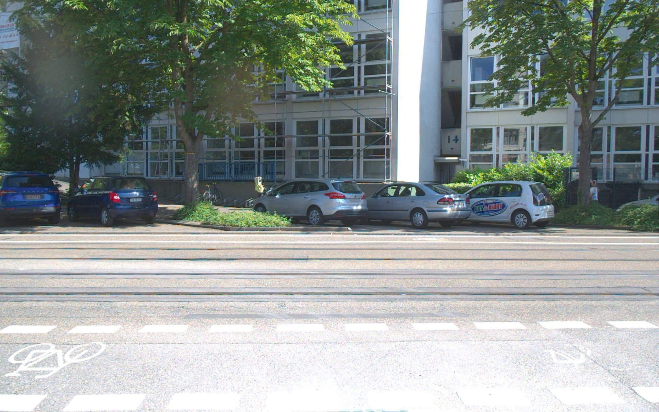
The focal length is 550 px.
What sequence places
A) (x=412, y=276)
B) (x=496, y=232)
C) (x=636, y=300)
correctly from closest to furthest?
(x=636, y=300) < (x=412, y=276) < (x=496, y=232)

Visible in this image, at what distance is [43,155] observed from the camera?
72.0 ft

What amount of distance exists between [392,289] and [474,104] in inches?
1021

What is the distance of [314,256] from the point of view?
10577 mm

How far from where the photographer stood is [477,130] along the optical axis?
33744mm

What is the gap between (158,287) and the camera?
7.60 meters

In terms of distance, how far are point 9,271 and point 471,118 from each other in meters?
26.0

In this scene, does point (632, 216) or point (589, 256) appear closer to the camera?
point (589, 256)

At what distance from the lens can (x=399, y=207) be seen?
58.7ft

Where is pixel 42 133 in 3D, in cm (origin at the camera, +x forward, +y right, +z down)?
(2138, -1127, -253)

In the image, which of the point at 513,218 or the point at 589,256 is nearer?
the point at 589,256

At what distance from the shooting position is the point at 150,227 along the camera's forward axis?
1677 centimetres

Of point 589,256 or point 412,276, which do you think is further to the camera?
point 589,256

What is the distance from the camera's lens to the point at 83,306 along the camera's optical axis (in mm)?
6598

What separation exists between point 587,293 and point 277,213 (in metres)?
12.4

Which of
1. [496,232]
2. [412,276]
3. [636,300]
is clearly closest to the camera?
[636,300]

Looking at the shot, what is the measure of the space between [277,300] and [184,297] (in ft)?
3.97

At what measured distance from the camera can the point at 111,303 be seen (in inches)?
265

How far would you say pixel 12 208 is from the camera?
1612 cm

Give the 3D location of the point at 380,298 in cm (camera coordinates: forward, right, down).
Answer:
(704, 58, 115)

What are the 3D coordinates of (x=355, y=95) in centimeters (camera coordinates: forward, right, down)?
(2618, 97, -483)

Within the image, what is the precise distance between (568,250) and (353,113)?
1584 cm

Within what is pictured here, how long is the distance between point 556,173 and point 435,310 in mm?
19800
